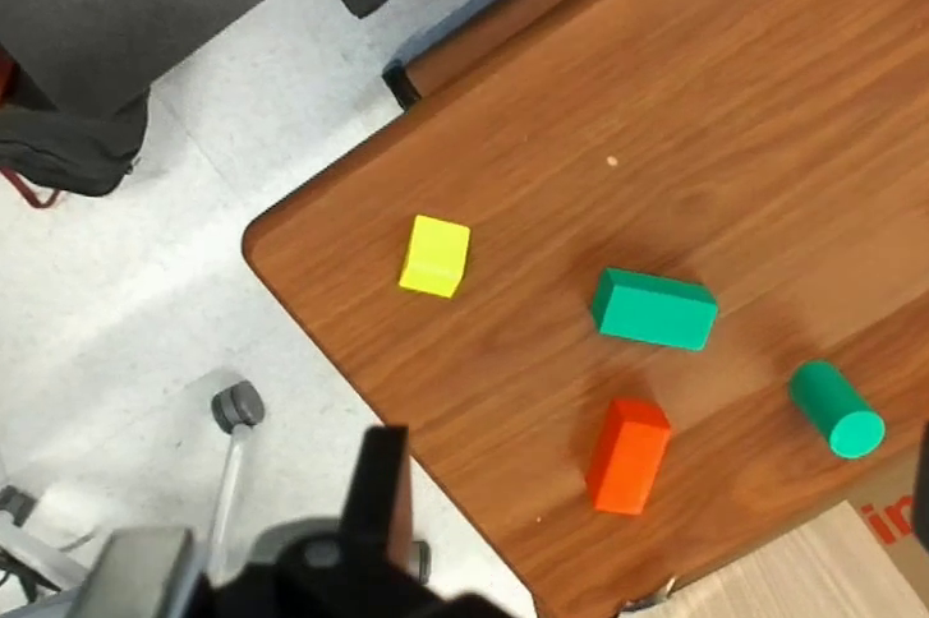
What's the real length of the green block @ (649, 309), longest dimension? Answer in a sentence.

At its longest, the green block @ (649, 309) measures roughly 0.066 m.

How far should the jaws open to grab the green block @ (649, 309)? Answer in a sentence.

A grasp on the green block @ (649, 309) requires a jaw opening of about 0.036 m.

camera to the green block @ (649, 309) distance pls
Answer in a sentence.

The depth of the green block @ (649, 309) is 0.507 m.

